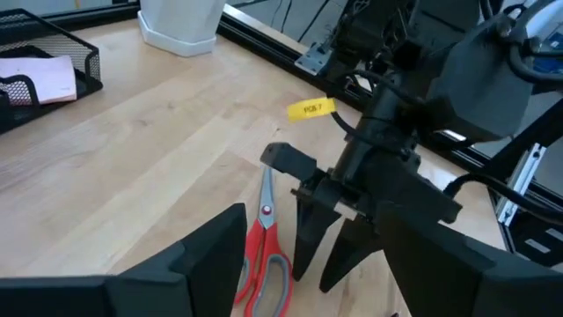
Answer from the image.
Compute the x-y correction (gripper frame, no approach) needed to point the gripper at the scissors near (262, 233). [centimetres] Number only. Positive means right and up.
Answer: (-3.3, -11.5)
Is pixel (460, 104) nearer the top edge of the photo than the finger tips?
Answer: yes
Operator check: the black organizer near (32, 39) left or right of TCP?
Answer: left
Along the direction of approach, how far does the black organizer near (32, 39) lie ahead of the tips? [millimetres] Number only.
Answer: 280
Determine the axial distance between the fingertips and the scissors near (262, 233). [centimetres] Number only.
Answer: 15.4
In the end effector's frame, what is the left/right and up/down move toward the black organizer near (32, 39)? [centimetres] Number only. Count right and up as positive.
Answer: (-32.1, 7.8)
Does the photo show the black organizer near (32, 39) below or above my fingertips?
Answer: above
